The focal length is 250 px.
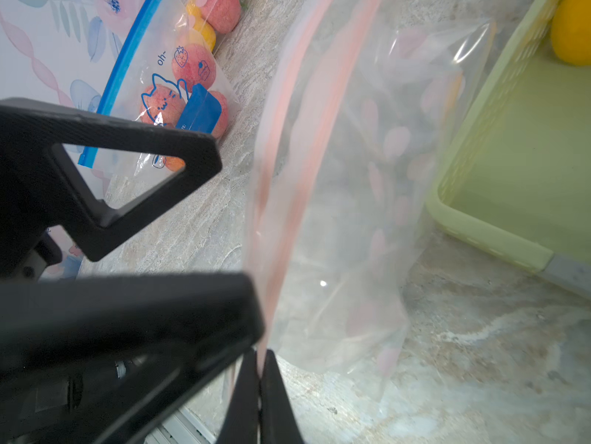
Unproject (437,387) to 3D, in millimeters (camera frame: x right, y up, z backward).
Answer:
(114, -127, -222)

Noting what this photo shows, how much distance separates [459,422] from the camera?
21.2 cm

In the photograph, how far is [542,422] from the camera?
0.20 m

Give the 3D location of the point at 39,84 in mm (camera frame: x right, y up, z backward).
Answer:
(-496, 249, -417)

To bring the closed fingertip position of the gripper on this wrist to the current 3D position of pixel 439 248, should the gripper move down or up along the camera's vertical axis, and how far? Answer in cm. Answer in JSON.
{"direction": "up", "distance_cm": 2.8}

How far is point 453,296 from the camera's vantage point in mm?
233

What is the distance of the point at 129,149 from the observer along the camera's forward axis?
0.291ft

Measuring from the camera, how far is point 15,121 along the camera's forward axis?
0.239 ft

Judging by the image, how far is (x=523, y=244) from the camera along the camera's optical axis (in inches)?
6.12

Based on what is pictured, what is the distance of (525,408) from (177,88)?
17.55 inches

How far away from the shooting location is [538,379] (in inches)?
8.05

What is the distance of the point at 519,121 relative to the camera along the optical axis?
243 millimetres

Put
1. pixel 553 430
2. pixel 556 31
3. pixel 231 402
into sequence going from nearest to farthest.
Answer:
1. pixel 231 402
2. pixel 553 430
3. pixel 556 31

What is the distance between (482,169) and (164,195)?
0.864 feet

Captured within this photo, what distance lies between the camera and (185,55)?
31.0 centimetres

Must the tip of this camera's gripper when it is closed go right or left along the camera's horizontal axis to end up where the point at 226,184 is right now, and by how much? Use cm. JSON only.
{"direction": "left", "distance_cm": 9.2}

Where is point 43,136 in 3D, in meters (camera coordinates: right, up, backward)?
(-0.090, 0.029, -0.077)

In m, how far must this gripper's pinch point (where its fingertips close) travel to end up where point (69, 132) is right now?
0.11

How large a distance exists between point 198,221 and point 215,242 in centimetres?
5.0

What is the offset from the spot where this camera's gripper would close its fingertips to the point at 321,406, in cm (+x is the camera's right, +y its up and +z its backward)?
(3.6, -11.6, -15.4)

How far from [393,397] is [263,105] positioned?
0.36 m

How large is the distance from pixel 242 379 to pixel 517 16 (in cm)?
37.1

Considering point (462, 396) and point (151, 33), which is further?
point (151, 33)

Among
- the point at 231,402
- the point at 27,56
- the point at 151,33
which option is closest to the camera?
the point at 231,402

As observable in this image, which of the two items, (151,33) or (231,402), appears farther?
(151,33)
